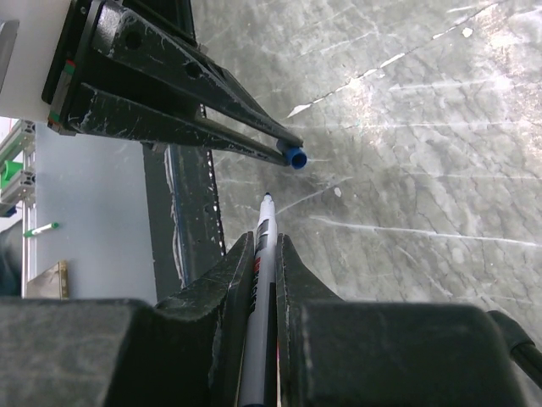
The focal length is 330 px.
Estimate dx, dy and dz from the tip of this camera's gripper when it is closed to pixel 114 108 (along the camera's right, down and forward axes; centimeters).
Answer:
(-7.1, -6.2, 0.4)

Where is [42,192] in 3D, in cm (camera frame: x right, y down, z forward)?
(-46.0, -1.9, 64.3)

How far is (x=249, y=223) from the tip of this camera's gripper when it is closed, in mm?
176

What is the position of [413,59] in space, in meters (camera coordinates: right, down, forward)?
(0.101, -0.106, 0.246)

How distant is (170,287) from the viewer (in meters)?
0.377

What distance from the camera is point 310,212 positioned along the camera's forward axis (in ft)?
0.933

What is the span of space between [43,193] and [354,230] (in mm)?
642

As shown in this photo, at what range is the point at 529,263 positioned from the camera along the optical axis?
193 millimetres

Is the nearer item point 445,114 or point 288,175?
point 445,114

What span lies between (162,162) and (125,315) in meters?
0.404

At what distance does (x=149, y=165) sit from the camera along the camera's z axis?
0.429 metres

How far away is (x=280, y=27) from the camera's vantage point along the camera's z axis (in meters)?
0.326

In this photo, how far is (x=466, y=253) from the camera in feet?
0.698

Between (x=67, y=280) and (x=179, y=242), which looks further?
(x=67, y=280)

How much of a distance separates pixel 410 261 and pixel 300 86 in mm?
179

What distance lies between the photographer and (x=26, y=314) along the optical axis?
33mm

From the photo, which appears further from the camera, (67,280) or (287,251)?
(67,280)

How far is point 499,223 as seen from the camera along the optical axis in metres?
0.204

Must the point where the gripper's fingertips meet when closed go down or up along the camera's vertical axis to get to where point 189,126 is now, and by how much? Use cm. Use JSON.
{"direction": "up", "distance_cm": 5.9}

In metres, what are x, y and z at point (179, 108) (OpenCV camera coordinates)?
(-0.054, -0.051, 0.181)

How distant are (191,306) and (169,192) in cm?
34.3

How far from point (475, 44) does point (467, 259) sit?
14.3 cm

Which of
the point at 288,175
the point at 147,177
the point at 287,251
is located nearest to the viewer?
the point at 287,251

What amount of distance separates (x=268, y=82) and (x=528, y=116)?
0.216 meters

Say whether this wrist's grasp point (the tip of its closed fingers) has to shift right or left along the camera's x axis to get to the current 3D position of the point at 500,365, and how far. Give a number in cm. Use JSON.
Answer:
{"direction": "right", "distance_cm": 2.6}

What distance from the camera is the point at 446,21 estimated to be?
9.22 inches

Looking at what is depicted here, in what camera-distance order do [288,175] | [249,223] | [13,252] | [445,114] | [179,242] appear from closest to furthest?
[445,114], [288,175], [249,223], [179,242], [13,252]
